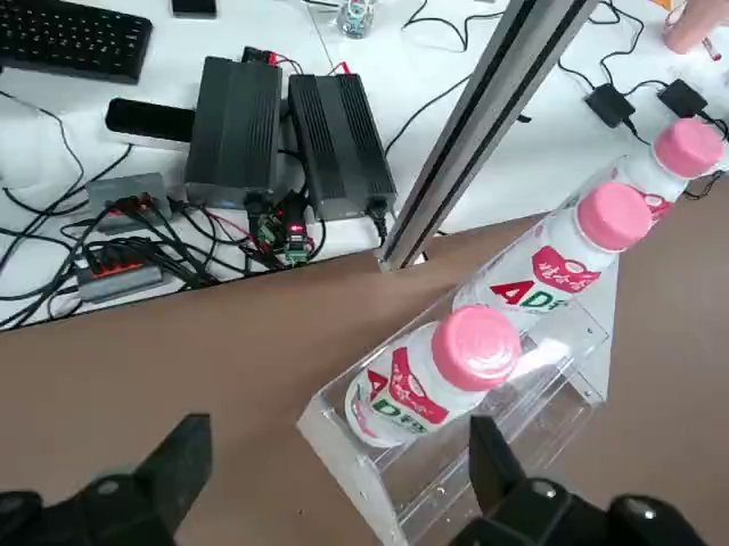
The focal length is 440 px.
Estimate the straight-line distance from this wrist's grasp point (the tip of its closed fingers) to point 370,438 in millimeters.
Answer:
190

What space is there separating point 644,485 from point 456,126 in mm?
548

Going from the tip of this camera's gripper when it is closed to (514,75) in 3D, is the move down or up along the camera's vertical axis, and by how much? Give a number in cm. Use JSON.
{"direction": "up", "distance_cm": 20.6}

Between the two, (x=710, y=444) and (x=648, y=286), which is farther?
(x=648, y=286)

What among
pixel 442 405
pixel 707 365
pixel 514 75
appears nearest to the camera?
pixel 442 405

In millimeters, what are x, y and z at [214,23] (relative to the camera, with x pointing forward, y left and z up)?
(790, 274, 463)

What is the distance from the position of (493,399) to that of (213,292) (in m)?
0.403

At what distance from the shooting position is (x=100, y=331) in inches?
21.07

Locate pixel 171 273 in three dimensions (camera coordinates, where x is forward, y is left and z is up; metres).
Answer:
(0.549, 0.243, 0.007)

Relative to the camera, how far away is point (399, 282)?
646 mm

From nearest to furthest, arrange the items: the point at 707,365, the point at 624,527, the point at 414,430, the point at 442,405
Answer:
the point at 624,527, the point at 442,405, the point at 414,430, the point at 707,365

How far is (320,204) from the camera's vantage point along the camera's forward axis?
24.91 inches

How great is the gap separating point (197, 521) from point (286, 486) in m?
0.099

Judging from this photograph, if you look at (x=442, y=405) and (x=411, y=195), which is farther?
(x=411, y=195)

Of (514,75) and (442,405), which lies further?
(514,75)

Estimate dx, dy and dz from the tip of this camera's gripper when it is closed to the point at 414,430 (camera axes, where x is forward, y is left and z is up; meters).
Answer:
(0.117, -0.038, -0.043)

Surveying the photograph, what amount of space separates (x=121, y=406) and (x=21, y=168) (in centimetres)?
37.2

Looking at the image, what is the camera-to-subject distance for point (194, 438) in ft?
0.422

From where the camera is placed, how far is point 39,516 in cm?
9.6

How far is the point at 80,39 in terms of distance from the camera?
2.268 ft

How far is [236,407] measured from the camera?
53.2cm

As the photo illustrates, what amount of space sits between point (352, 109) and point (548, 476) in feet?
1.975

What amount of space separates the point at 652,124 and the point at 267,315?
0.902 m

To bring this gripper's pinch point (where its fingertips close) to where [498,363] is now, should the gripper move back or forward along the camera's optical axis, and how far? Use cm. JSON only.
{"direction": "forward", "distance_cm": 4.8}

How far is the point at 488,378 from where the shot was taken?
0.663ft

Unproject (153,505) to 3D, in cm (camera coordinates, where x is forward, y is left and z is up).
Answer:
(10.5, 5.1, -5.4)

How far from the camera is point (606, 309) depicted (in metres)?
0.522
